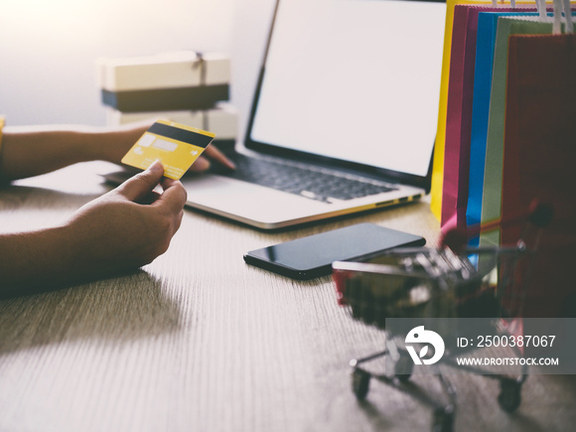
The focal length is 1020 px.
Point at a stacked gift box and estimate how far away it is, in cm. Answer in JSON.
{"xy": [170, 90], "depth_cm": 128.9}
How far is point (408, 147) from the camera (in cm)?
110.2
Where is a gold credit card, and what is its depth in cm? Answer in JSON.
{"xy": [169, 147], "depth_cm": 99.0}
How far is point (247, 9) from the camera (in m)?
1.573
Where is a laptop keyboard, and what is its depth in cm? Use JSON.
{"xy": [299, 180], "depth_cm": 112.1}
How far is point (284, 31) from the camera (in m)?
1.261
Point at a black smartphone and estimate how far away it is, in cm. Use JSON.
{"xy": [329, 249], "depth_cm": 90.1}
